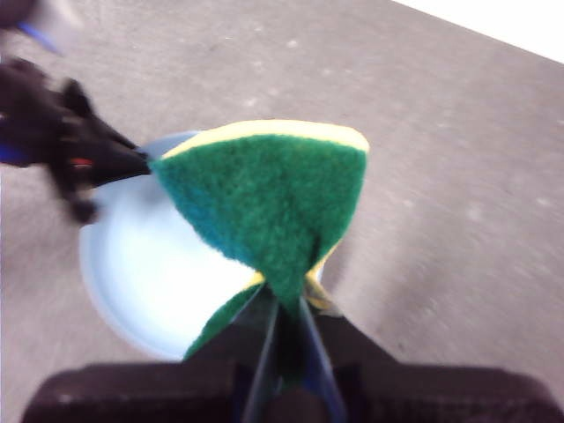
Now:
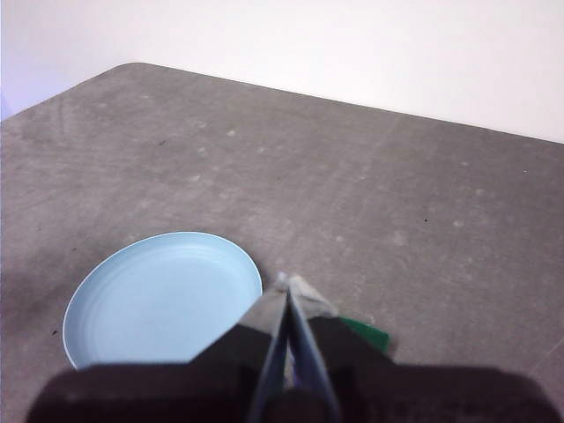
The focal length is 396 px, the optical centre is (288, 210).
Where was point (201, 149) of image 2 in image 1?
[257, 63]
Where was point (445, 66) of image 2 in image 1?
out of view
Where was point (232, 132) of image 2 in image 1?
[293, 43]
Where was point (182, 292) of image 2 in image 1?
hidden
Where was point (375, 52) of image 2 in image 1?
out of view
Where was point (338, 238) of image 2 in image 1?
[407, 202]
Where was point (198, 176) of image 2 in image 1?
[254, 101]
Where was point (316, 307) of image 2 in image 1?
on the gripper
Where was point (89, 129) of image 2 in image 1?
[130, 18]
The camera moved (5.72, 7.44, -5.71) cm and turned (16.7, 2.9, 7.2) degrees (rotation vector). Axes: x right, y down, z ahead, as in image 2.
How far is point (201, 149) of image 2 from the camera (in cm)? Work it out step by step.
Same point in image 1: (257, 63)
Lens distortion: small
Corrected for the turn = (257, 63) rotated by (-16.7, -2.9, -7.2) degrees = (229, 190)
Shift in y = 190 - 149 = 41 px
Pixels from centre = 190 - 210 = -20 px
Depth = (focal length × move down - pixels from centre × move ahead) / shift = (396 × 7.44 - (-20) × (-5.71)) / 41 = (2946.24 - 114.2) / 41 = 2832.04 / 41 = 69.1 cm
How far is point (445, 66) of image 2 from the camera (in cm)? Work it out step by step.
Same point in image 1: out of view, so can't triangulate
Depth ≈ 68.9 cm
